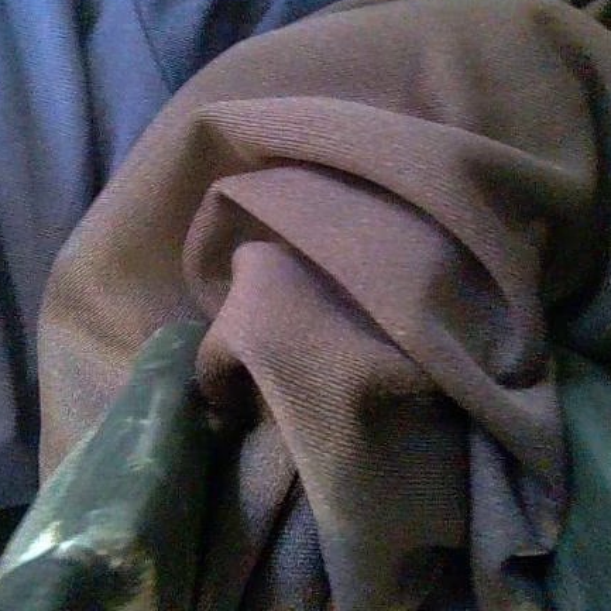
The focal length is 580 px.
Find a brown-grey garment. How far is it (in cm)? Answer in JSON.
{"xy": [409, 194], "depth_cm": 7.2}
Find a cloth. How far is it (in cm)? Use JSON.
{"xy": [20, 57], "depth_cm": 10.8}
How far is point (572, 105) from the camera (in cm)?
8.6
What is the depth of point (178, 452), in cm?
6.5
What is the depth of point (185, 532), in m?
0.065
